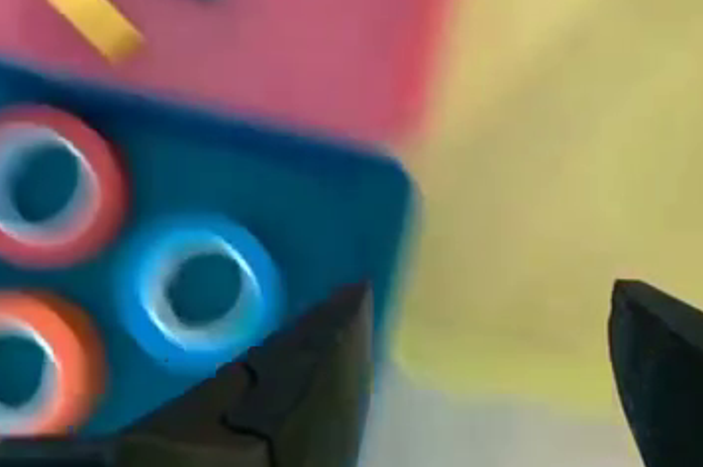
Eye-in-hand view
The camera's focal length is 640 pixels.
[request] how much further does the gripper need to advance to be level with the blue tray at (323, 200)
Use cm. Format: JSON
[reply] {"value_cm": 17.6}
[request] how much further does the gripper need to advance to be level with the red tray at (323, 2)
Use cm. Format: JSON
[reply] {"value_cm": 21.2}
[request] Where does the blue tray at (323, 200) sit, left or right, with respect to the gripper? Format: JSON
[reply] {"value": "left"}
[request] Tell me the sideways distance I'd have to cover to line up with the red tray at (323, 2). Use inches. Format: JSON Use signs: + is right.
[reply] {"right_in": -2.3}
